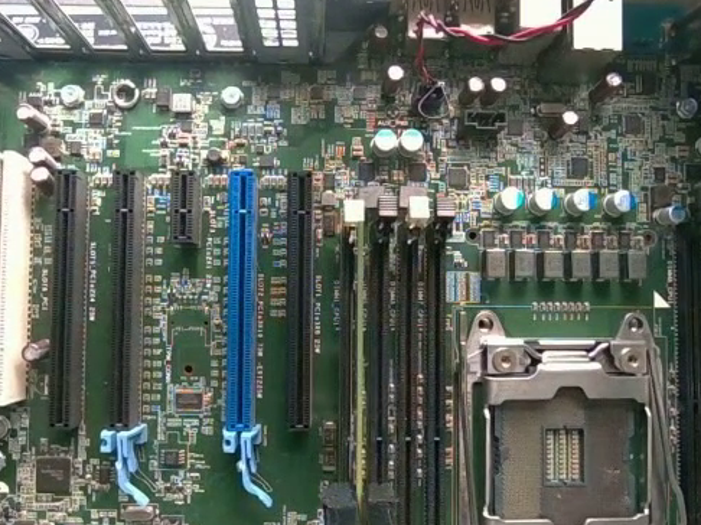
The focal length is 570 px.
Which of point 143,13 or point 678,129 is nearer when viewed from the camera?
point 143,13

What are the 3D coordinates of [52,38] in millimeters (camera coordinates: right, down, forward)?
(-104, -78, 196)

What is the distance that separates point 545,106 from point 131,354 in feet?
0.579

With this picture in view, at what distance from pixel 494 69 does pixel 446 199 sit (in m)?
0.060

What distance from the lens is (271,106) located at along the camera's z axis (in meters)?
0.213

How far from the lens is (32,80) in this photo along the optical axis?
0.681 feet

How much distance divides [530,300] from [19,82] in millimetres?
206

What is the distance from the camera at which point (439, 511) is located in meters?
0.200

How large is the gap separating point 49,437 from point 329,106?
0.519 feet

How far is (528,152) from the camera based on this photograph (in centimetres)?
21.7

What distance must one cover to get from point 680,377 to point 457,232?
0.325 feet

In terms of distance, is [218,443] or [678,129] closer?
[218,443]

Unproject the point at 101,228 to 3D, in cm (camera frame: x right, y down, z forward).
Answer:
(-9.1, -1.2, 20.4)

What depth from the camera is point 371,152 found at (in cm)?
21.3

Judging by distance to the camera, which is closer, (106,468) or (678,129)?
(106,468)

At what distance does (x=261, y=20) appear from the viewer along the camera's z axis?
18.3cm

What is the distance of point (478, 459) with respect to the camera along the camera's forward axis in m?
0.204

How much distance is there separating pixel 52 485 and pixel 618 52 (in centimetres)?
24.6

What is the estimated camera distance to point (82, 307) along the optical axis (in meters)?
0.199

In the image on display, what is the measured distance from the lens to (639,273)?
0.210 meters

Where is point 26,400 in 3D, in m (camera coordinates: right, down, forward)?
(-0.116, 0.050, 0.197)
